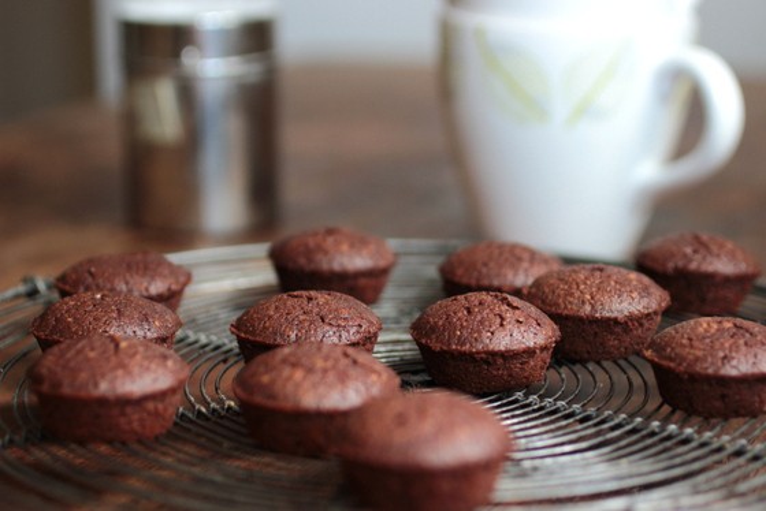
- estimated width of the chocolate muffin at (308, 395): 48 mm
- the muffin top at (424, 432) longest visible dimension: 46 mm
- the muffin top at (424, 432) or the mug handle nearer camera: the muffin top
